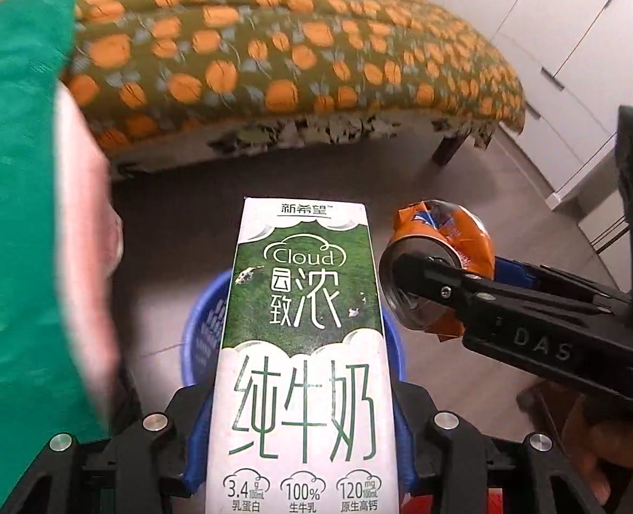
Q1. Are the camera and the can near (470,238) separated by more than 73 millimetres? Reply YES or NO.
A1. YES

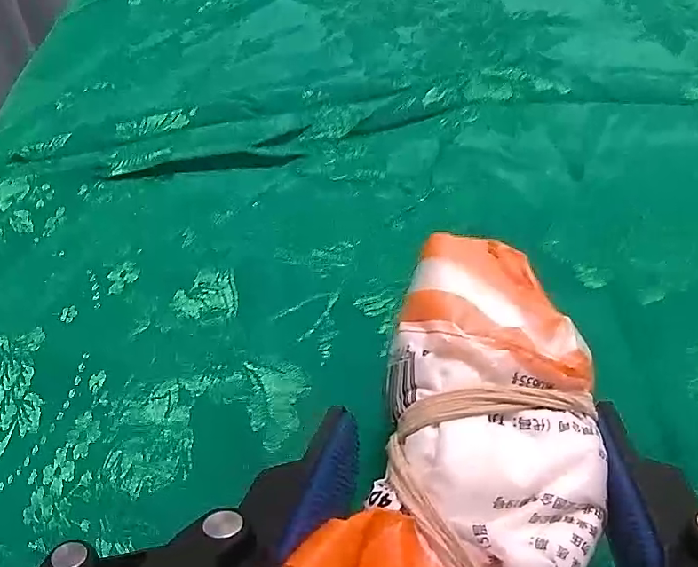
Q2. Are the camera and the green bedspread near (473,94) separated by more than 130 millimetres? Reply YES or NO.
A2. YES

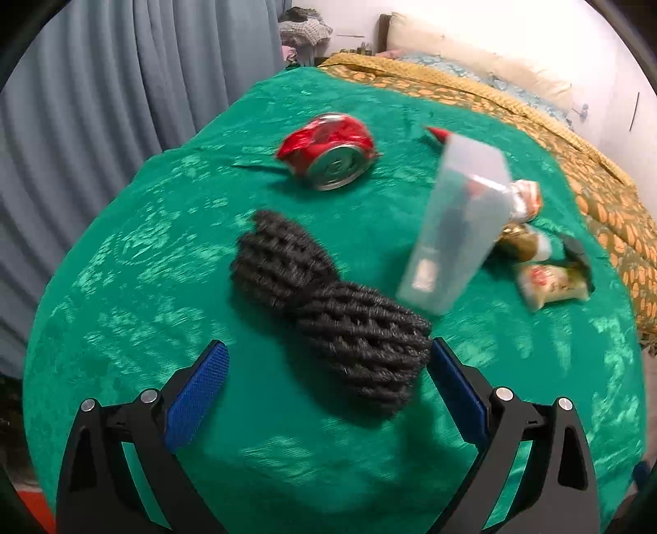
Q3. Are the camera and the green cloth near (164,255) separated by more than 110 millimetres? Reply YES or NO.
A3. YES

